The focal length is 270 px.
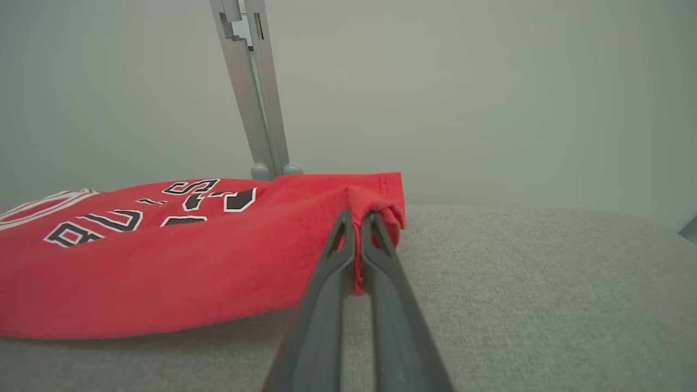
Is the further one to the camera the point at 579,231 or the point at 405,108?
the point at 405,108

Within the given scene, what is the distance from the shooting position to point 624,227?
256 mm

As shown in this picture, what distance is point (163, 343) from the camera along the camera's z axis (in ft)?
0.530

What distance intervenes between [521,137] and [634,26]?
8.35 inches

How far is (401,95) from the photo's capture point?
451 mm

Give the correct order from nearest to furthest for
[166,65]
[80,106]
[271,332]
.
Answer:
[271,332]
[166,65]
[80,106]

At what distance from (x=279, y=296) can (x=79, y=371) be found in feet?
0.435

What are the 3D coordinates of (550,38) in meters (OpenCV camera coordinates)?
(0.304, -0.230, 0.385)

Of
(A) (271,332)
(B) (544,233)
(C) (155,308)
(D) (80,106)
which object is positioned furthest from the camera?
(D) (80,106)

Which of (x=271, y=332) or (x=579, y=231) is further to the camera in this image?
(x=579, y=231)

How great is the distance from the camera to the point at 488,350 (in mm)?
160

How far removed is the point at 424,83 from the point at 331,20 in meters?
0.172

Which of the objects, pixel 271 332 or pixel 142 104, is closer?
pixel 271 332

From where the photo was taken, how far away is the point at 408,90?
44.6 cm

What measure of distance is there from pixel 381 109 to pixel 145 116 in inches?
17.48

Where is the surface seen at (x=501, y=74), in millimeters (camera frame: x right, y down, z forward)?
(248, -188, 421)

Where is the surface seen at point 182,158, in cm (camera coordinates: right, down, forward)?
(-34.0, -7.2, 55.9)

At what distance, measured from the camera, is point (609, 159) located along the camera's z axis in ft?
1.625

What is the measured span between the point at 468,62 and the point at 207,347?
0.477 metres

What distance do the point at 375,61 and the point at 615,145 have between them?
0.469 m

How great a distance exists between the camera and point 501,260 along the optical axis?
0.217m

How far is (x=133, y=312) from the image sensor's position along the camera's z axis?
146 millimetres

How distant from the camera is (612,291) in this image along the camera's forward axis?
7.56 inches
